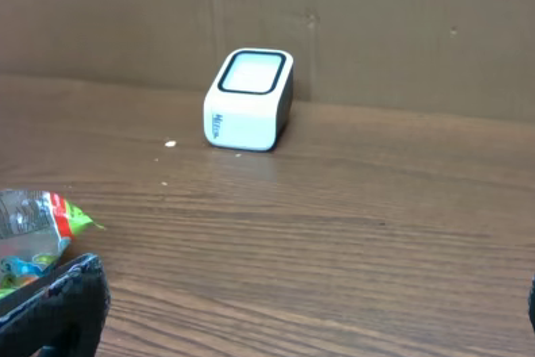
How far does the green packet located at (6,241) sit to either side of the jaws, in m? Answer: left 0.221
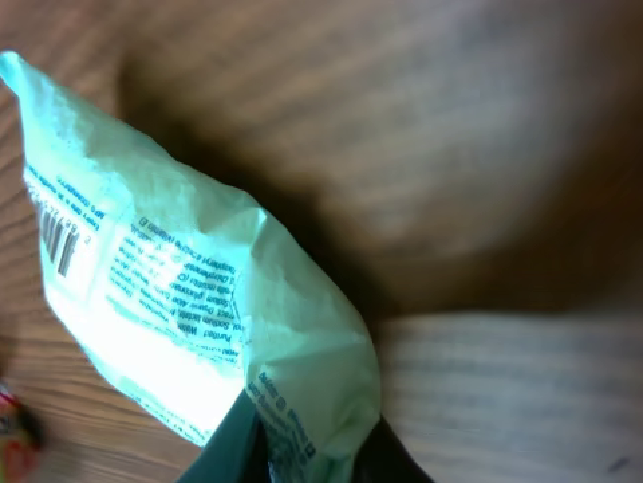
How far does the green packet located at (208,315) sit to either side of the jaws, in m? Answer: left 0.020
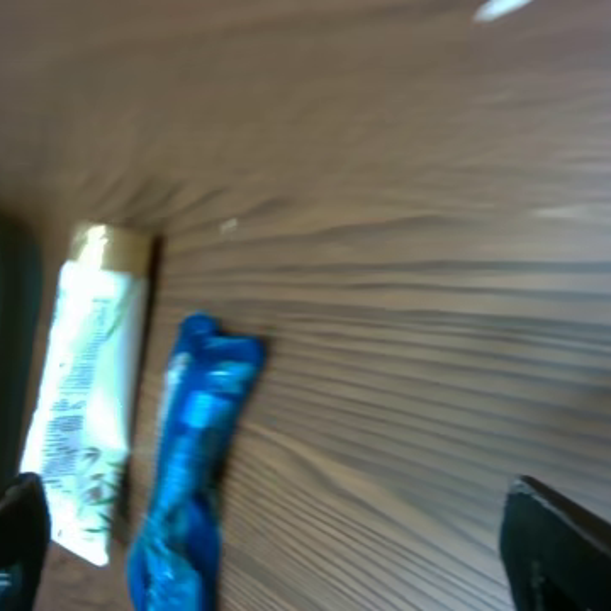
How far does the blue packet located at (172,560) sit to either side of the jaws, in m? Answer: left 0.053
